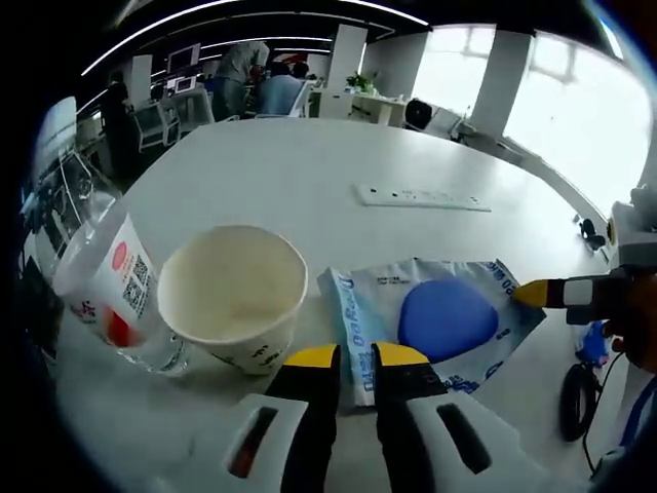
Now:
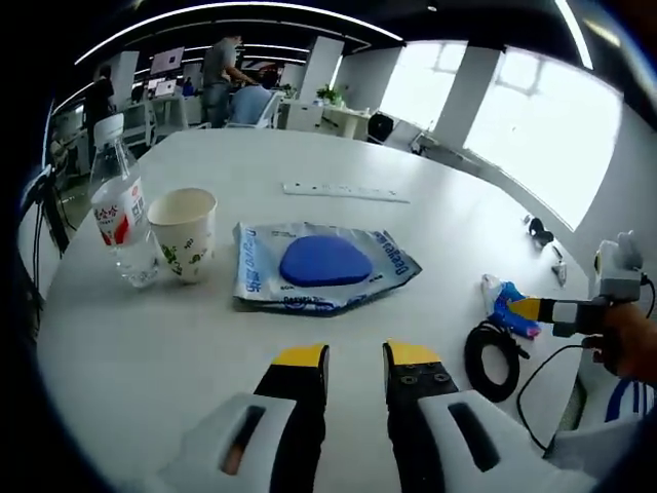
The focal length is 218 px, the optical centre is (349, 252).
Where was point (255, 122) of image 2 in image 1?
[286, 113]
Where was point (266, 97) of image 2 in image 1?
[296, 86]
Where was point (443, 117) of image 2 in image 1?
[480, 103]
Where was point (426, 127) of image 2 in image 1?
[463, 114]
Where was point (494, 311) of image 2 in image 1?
[583, 346]
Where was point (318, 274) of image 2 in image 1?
[450, 344]
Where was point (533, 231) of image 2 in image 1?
[585, 234]
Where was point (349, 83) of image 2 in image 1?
[377, 70]
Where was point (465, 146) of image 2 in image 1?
[505, 134]
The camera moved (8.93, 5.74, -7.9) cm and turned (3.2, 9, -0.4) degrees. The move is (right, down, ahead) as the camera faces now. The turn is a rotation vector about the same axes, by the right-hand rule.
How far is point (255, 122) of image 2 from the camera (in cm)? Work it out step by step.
Same point in image 1: (286, 113)
Lens distortion: too large to triangulate
Depth ≈ 154.4 cm
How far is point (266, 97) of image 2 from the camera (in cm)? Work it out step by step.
Same point in image 1: (296, 86)
Lens distortion: too large to triangulate
Depth ≈ 145.2 cm
